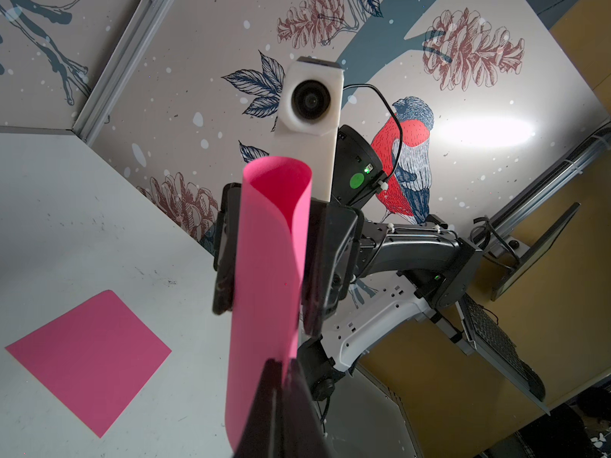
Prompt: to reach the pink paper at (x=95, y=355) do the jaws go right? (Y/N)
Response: N

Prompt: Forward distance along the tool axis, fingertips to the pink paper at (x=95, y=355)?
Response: 0.174 metres

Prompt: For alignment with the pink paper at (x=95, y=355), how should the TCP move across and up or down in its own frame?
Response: left 0.258 metres and down 0.219 metres

